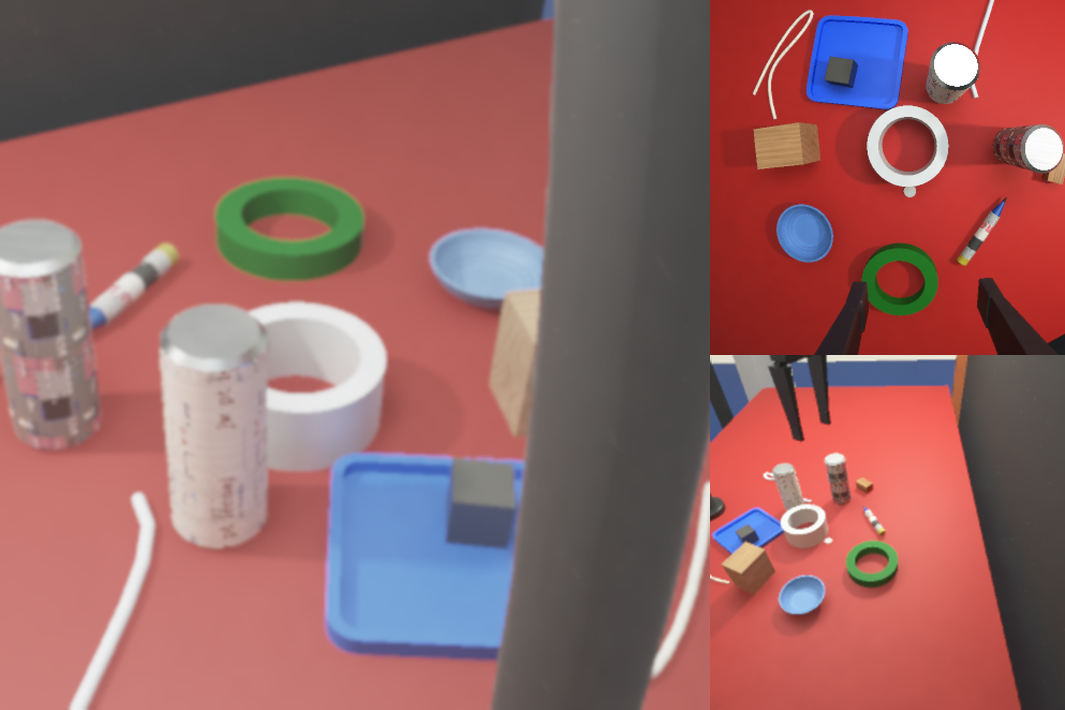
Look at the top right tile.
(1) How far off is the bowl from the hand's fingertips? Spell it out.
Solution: Thirty-three centimetres.
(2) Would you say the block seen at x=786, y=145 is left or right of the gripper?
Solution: Left.
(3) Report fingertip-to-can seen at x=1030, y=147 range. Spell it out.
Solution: Twenty-one centimetres.
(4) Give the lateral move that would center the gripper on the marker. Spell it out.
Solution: Right by ten centimetres.
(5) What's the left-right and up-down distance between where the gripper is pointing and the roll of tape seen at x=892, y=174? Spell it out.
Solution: Left by three centimetres / up by five centimetres.
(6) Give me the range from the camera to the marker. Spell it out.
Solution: Forty-four centimetres.
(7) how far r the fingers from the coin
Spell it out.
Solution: Twenty-eight centimetres.
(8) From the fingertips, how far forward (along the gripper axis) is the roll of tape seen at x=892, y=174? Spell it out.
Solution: Twenty-four centimetres.
